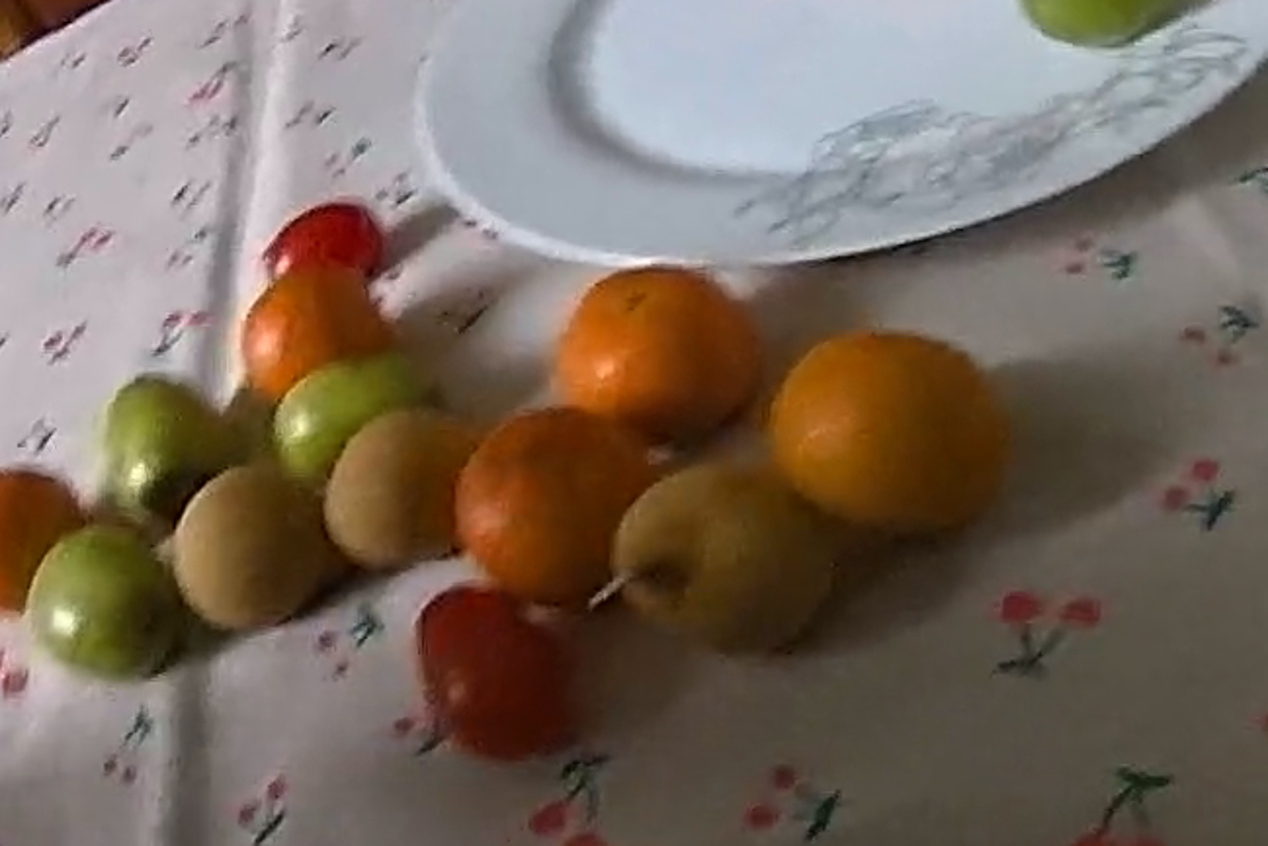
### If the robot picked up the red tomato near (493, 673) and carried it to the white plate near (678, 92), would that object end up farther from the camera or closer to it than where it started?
Farther

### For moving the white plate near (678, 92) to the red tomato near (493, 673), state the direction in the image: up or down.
Down

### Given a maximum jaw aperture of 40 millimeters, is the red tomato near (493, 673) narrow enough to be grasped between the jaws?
Yes

